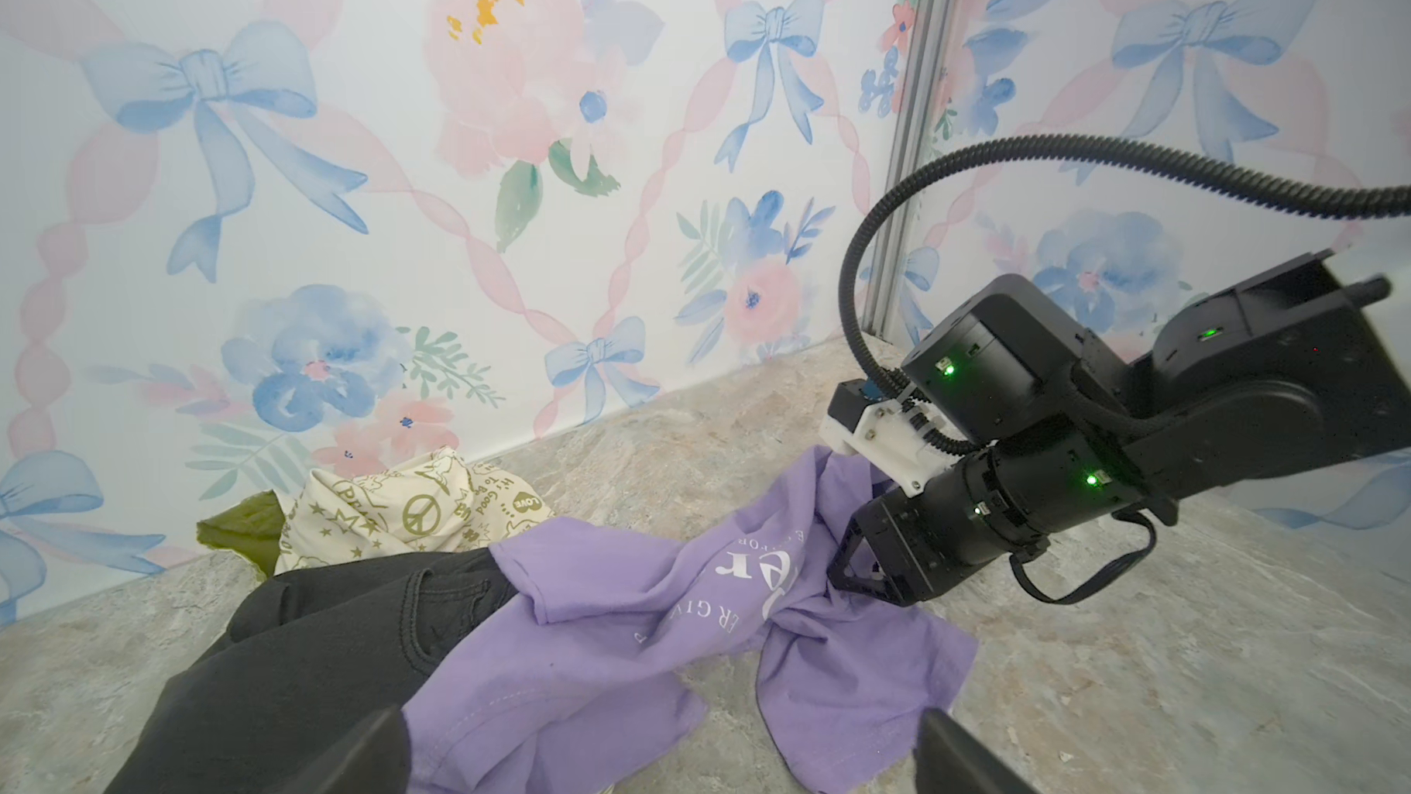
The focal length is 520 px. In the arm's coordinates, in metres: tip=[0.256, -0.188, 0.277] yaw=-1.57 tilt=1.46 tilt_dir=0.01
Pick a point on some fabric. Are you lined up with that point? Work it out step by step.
Fabric: pixel (568, 670)
Where the gripper would land if lowered straight down: below the picture
Error right in the picture ≈ -0.050 m
Error up in the picture ≈ 0.112 m
Picture right, in the arm's axes = (cos(yaw), sin(yaw)) = (cos(-1.57), sin(-1.57)) = (0.001, -1.000)
Picture up, in the arm's axes = (-sin(yaw), cos(yaw)) = (1.000, 0.001)
Move = error right × picture right + error up × picture up = -0.050 × (0.001, -1.000) + 0.112 × (1.000, 0.001) = (0.112, 0.050) m
New position = tip + move = (0.256, -0.188) + (0.112, 0.050) = (0.368, -0.138) m
Distance to move = √(0.112² + 0.050²) = 0.123 m
Lined up (within 0.02 m)? 0.123 ≥ 0.02, so no
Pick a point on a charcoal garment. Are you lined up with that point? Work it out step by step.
Charcoal garment: pixel (288, 685)
Where the gripper would land if lowered straight down: below the picture
Error right in the picture ≈ -0.214 m
Error up in the picture ≈ 0.127 m
Picture right, in the arm's axes = (cos(yaw), sin(yaw)) = (cos(-1.57), sin(-1.57)) = (0.001, -1.000)
Picture up, in the arm's axes = (-sin(yaw), cos(yaw)) = (1.000, 0.001)
Move = error right × picture right + error up × picture up = -0.214 × (0.001, -1.000) + 0.127 × (1.000, 0.001) = (0.127, 0.214) m
New position = tip + move = (0.256, -0.188) + (0.127, 0.214) = (0.383, 0.026) m
Distance to move = √(0.127² + 0.214²) = 0.249 m
Lined up (within 0.02 m)? 0.249 ≥ 0.02, so no
